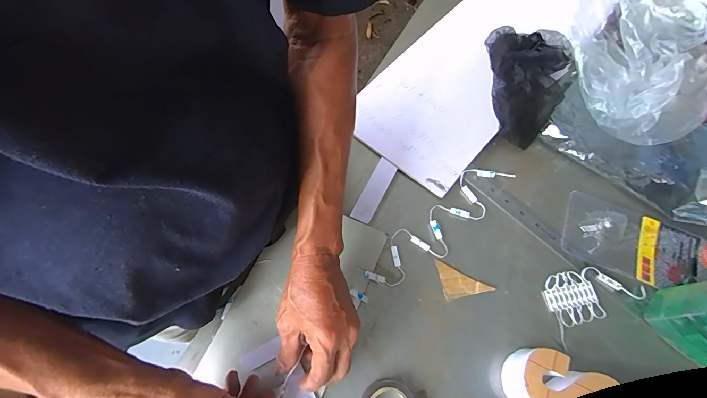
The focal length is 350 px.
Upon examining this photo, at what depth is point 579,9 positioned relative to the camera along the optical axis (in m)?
0.607

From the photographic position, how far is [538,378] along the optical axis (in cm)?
37.4

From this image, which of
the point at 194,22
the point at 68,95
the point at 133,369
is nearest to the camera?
the point at 68,95

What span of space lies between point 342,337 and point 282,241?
0.515ft

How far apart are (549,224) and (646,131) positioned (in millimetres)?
193

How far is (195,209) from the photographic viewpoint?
0.262m

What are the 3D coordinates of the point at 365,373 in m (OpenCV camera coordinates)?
(0.014, 0.198, 0.402)

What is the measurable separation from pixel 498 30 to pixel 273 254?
48.6cm

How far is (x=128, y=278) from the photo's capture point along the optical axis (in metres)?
0.255

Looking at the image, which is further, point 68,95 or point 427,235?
point 427,235

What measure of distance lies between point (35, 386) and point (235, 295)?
0.194 metres

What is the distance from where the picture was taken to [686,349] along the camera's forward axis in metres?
0.421

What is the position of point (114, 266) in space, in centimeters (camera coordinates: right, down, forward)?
(-16.6, 4.7, 24.6)

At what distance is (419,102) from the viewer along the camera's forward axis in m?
0.556

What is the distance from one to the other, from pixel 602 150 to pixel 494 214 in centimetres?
19.8

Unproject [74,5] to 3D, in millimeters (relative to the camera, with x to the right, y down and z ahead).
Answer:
(-124, -86, 157)

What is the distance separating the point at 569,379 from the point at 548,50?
488 mm

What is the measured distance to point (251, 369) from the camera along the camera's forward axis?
392 millimetres

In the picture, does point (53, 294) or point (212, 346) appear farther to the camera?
point (212, 346)

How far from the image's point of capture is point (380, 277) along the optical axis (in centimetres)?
44.2

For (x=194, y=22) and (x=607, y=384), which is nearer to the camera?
(x=194, y=22)

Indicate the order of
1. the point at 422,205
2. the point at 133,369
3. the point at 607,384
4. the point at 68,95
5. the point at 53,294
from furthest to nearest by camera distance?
the point at 422,205
the point at 607,384
the point at 133,369
the point at 53,294
the point at 68,95

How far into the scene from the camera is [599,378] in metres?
0.376
